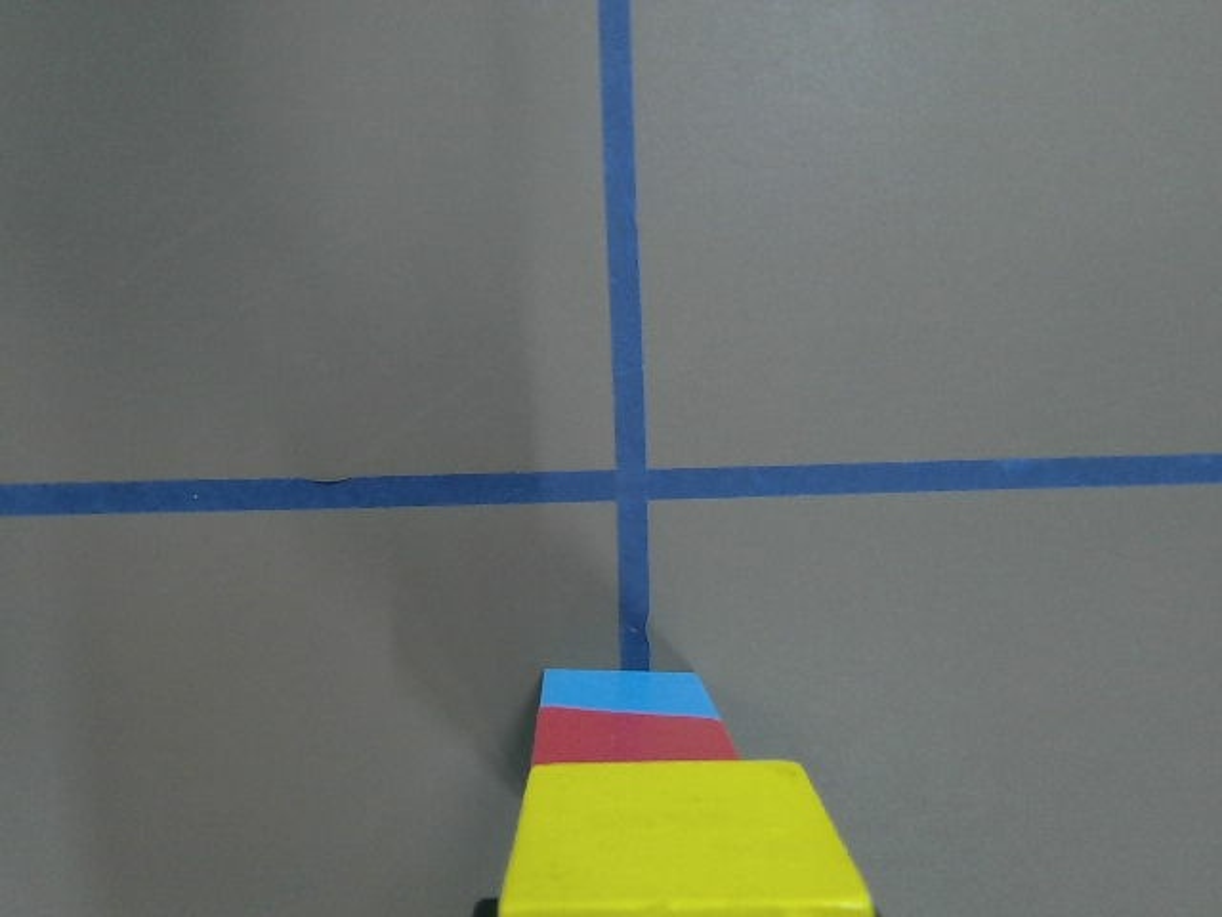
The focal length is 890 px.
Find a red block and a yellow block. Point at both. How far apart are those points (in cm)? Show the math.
Red block: at (569, 736), depth ≈ 22.8 cm
Yellow block: at (694, 839), depth ≈ 14.4 cm
Offset in the image plane ≈ 2.6 cm
Depth offset = 22.8 - 14.4 = 8.4 cm
Total distance = √(offset in the image plane² + depth offset²) = √(2.6² + 8.4²) = 8.8 cm
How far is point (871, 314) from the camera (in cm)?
28.9
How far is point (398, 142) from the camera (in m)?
0.279
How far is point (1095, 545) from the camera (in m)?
0.295
